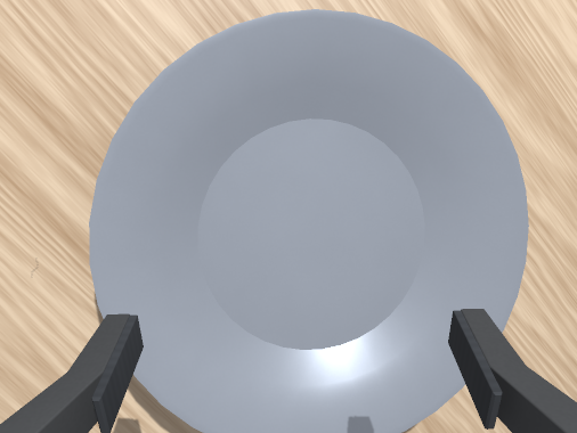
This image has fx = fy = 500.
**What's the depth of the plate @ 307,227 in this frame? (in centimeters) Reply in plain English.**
That's 19.5 cm.

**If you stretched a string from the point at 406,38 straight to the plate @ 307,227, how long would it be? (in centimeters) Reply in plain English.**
Just about 7.8 cm.

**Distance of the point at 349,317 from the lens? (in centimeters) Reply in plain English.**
It's 20.2 cm away.

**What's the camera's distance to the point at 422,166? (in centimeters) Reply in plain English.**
That's 19.9 cm.

